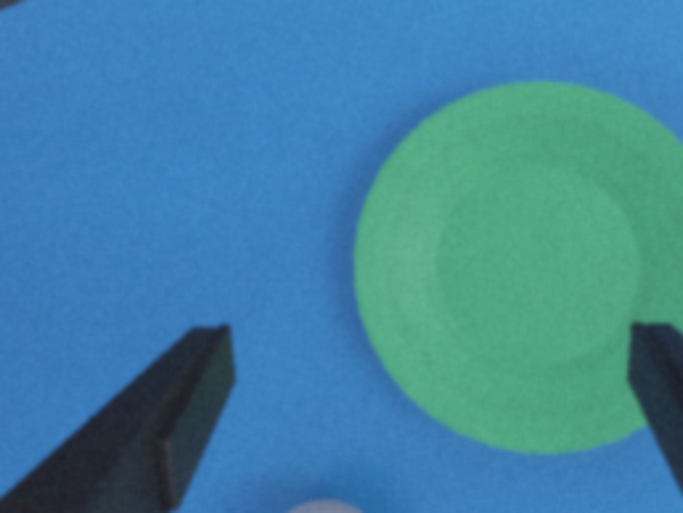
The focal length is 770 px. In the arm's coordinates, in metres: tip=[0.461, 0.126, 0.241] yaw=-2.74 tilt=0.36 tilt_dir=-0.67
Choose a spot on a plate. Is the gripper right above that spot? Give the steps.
Plate: at (536, 263)
Spot straight below the gripper: (506, 272)
Error right in the image ~ 0.014 m
Error up in the image ~ 0.004 m
Image right, in the arm's axes = (cos(yaw), sin(yaw)) = (cos(-2.74), sin(-2.74)) = (-0.920, -0.391)
Image up, in the arm's axes = (-sin(yaw), cos(yaw)) = (0.391, -0.920)
Move = error right * image right + error up * image up = 0.014 * (-0.920, -0.391) + 0.004 * (0.391, -0.920) = (-0.011, -0.009) m
Goal = tip + move = (0.461, 0.126) + (-0.011, -0.009) = (0.450, 0.117) m
Length of the move = sqrt((-0.011)**2 + (-0.009)**2) = 0.014 m
Lined up (within 0.02 m)? 0.014 < 0.02, so yes
